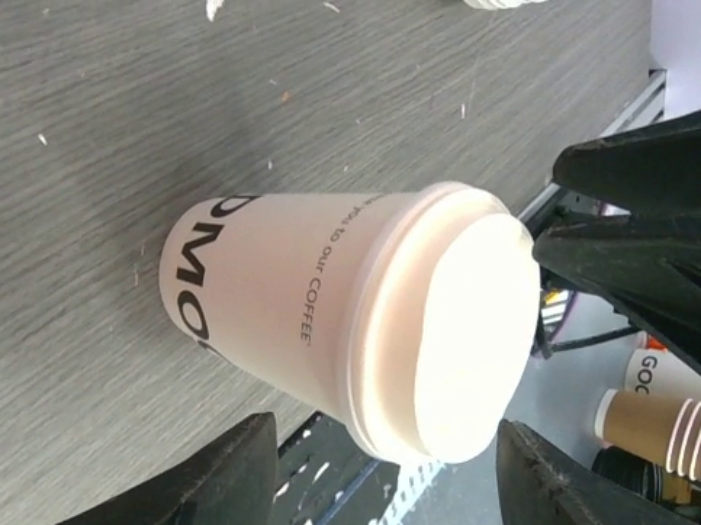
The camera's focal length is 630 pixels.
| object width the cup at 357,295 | 7.4 centimetres |
